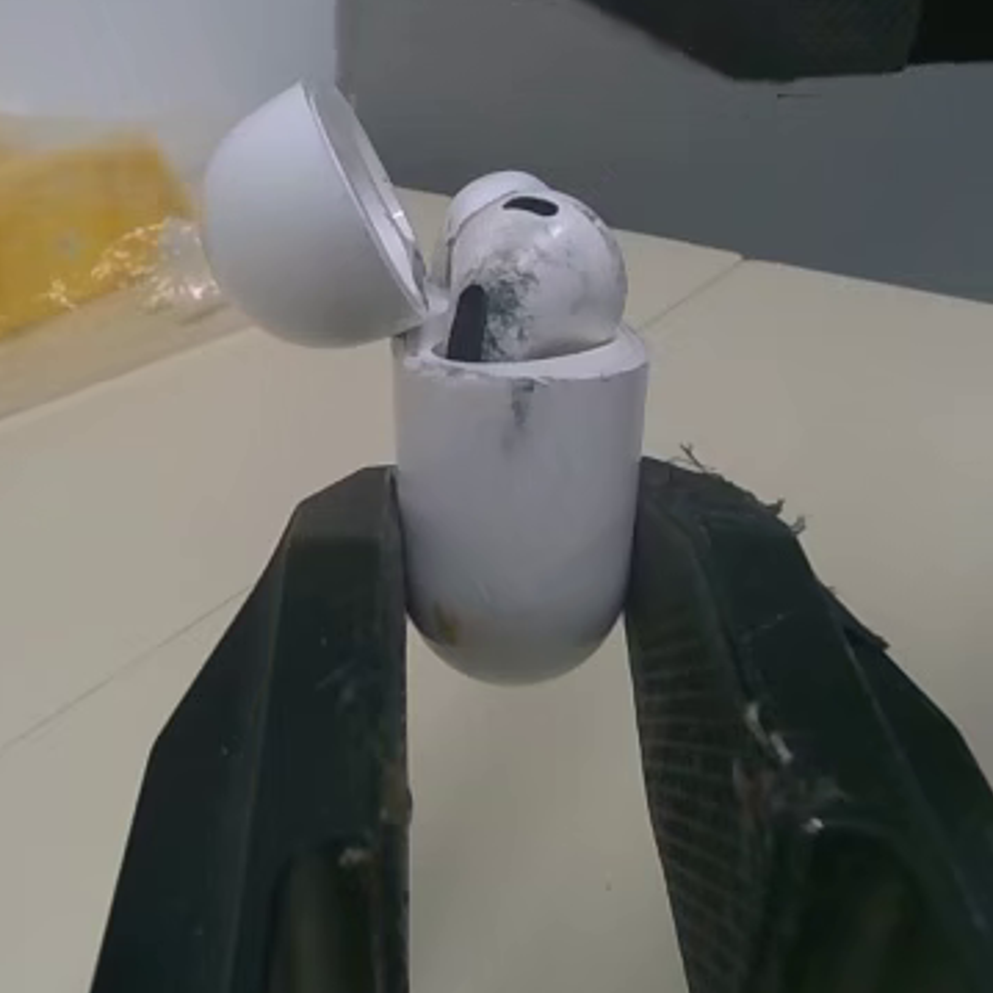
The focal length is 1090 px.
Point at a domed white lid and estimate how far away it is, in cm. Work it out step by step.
Location: (311, 222)
Edges: (245, 119), (363, 342)
Size in pixels = sqrt((363 - 245)^2 + (342 - 119)^2) = 252 px
True size: about 1.9 cm
Depth = focal length * true size / size in pixels = 1090 * 1.9 / 252 = 8.2 cm
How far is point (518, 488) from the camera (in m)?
0.078
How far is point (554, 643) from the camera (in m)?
0.084
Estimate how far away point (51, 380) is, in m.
0.430
